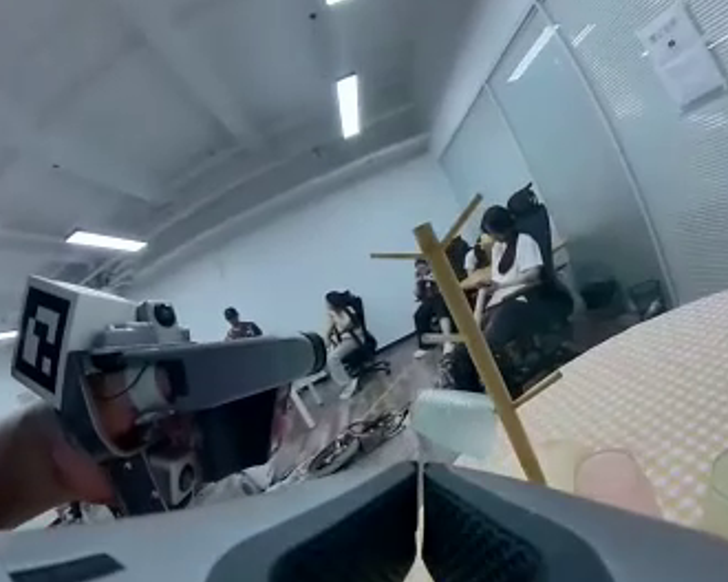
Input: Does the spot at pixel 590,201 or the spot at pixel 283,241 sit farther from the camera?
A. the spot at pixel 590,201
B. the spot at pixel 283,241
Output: B. the spot at pixel 283,241
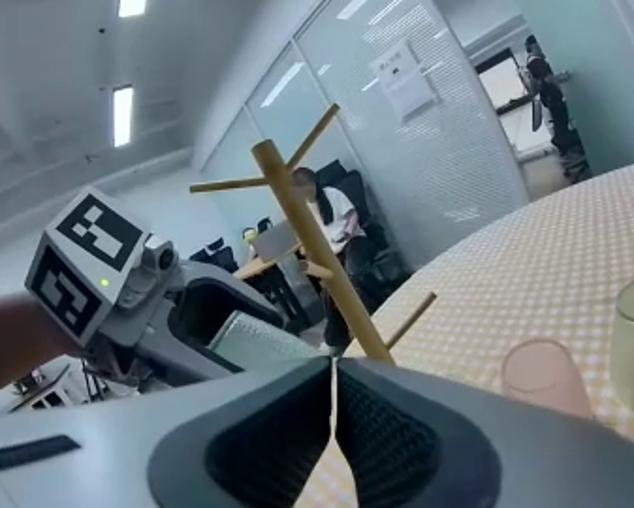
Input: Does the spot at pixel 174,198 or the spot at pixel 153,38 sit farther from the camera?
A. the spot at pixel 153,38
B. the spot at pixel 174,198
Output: B. the spot at pixel 174,198
